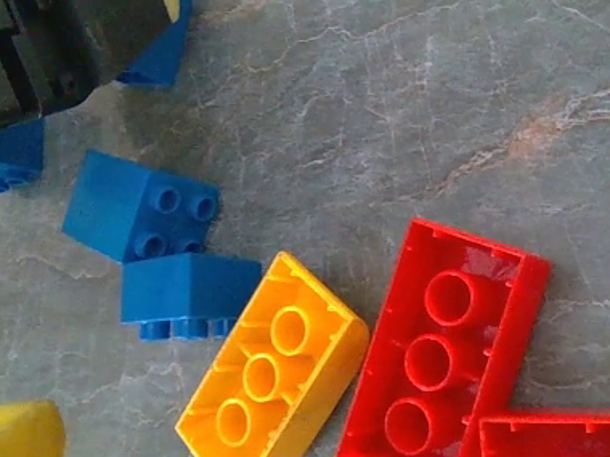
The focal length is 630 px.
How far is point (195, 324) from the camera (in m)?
0.19
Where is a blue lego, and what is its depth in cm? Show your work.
Position in the image: (132, 210)
Edge pixels: (73, 196), (207, 236)
Size in the image = √((207 - 73)² + (236 - 196)²) = 140 px
True size ≈ 4.9 cm
Distance = focal length × true size / size in the image = 630 × 4.9 / 140 = 22.1 cm
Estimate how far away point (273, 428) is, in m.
0.18
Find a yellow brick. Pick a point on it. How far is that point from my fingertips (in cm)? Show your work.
Where the fingertips would meet: at (381, 432), depth ≈ 9.3 cm
Yellow brick: at (288, 361), depth ≈ 17.3 cm
Ahead = object depth - fingertip depth = 17.3 - 9.3 = 8.0 cm
Right of the fingertips ≈ -2.5 cm
Down from the fingertips ≈ 1.0 cm
Straight-line distance = √(ahead² + right² + down²) = √(8.0² + (-2.5)² + 1.0²) = 8.4 cm
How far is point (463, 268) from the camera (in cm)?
15.9
